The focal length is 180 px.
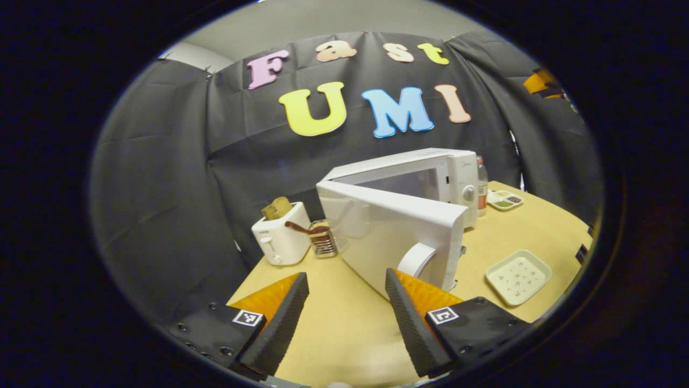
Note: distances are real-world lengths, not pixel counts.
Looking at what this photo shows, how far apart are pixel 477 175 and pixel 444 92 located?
2.581ft

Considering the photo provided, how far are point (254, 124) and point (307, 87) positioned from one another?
365 mm

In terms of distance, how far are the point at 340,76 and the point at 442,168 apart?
31.53 inches

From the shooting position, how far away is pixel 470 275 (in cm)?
27.4

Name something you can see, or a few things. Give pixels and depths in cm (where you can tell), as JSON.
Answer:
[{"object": "white toaster", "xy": [280, 237], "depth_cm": 47.5}, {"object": "rack", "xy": [323, 242], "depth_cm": 51.6}, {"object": "white microwave", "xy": [430, 167], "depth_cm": 40.5}, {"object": "empty pale tray", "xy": [518, 276]}]

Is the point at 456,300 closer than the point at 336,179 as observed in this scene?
Yes

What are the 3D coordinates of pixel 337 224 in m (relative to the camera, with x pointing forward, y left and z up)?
(0.387, 0.015, -0.074)

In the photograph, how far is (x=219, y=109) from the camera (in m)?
0.69

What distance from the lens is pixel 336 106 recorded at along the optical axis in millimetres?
769

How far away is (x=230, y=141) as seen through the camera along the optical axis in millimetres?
733

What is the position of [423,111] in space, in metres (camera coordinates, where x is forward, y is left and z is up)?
(0.783, -0.446, 0.539)

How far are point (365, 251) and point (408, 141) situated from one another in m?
0.76

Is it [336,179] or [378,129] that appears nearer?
[336,179]

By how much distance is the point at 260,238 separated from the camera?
0.48 meters

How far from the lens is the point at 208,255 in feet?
1.88

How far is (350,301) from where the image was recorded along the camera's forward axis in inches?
12.53

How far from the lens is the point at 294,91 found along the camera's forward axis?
2.424ft

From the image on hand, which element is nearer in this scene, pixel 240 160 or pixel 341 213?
pixel 341 213
